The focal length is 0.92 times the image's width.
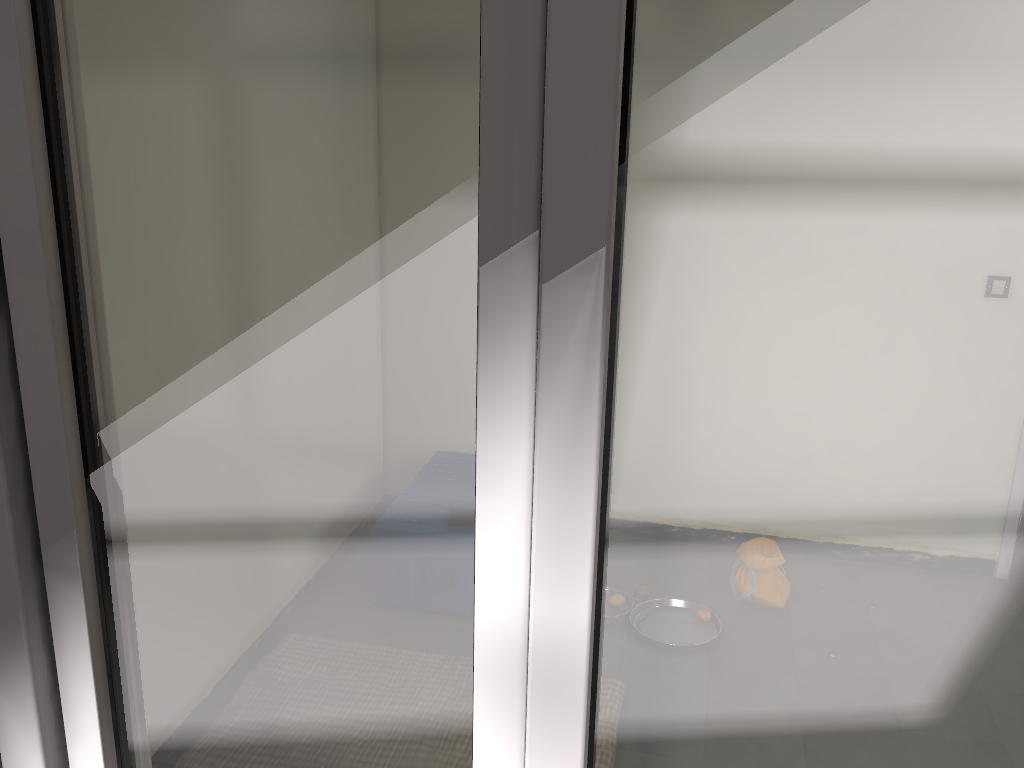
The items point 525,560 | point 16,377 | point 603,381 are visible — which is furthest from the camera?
point 16,377

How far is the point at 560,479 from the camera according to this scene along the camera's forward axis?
2.339ft

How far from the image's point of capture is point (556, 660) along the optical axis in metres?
0.756

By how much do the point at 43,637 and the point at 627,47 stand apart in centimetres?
74.5

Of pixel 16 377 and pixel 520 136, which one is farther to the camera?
pixel 16 377

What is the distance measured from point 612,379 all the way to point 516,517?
0.138m

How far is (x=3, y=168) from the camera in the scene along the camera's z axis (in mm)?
765

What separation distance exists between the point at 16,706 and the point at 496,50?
2.451 ft

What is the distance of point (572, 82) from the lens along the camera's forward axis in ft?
2.077

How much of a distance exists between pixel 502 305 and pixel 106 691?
1.853 ft

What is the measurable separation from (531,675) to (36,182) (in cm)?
56.7

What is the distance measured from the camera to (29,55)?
2.445 ft

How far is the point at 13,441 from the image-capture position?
0.833 metres

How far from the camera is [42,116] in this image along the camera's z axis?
765mm

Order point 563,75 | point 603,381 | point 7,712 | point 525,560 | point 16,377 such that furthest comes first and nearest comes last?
point 7,712, point 16,377, point 525,560, point 603,381, point 563,75

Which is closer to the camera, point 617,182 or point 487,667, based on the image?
point 617,182

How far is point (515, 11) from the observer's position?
0.648 m

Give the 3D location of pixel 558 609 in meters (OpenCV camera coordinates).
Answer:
(0.037, 0.178, 0.743)

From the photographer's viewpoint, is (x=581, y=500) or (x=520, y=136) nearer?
(x=520, y=136)

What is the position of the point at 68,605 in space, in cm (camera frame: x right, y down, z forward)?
(-41.1, 20.5, 87.4)

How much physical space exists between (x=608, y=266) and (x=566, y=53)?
0.477ft

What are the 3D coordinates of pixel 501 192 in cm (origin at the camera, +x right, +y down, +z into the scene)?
(-0.8, -13.9, 68.4)

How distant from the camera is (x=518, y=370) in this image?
718mm
